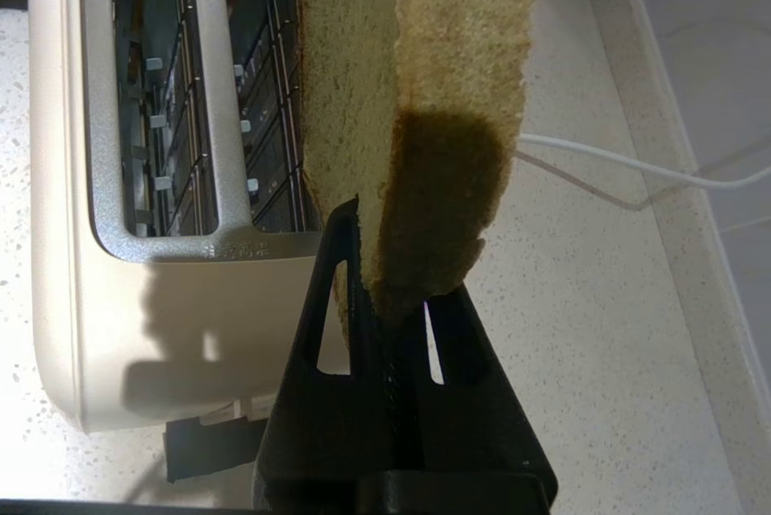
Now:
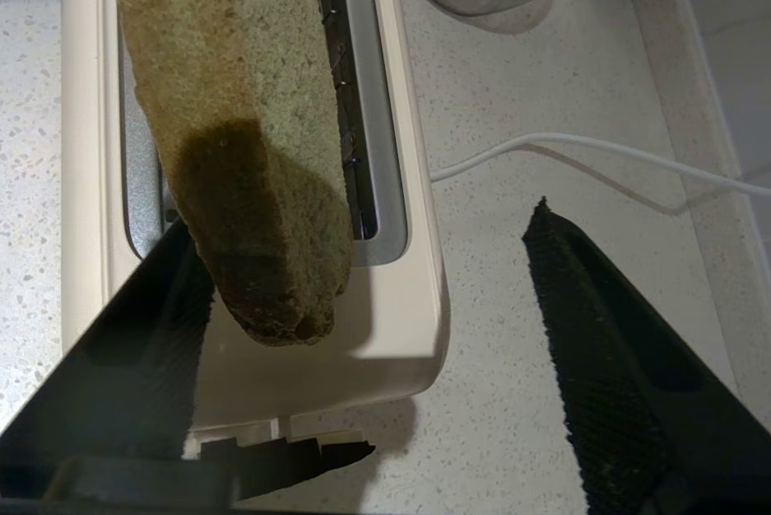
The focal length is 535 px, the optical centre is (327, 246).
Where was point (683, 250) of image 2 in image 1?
[646, 243]
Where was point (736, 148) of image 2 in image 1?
[693, 145]
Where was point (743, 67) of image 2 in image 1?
[695, 67]
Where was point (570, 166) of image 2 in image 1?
[534, 166]
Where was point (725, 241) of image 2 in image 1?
[685, 233]
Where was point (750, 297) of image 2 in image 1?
[710, 287]
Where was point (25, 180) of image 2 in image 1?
out of view
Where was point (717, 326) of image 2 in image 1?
[680, 316]
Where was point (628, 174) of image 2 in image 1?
[591, 172]
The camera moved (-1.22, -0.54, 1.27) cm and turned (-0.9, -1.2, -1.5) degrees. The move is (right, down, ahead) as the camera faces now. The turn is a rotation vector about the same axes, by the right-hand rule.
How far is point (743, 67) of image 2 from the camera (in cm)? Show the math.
Match in image 1: (695, 67)
Lens distortion: small
With the camera's turn undone = (695, 67) rotated by (0.9, 1.2, 1.5) degrees = (719, 65)
Parallax in x = 719 - 743 = -24 px
Pixels from centre = 719 - 327 = 392 px
Depth = (focal length * move right - pixels from centre * move ahead) / parallax = (535 * (-1.22) - 392 * 1.27) / (-24) = (-652.7 - 497.84) / (-24) = -1150.54 / (-24) = 47.9 cm
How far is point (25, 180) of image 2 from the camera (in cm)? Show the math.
Match in image 1: out of view, so can't triangulate
Depth by eye ≈ 27.8 cm
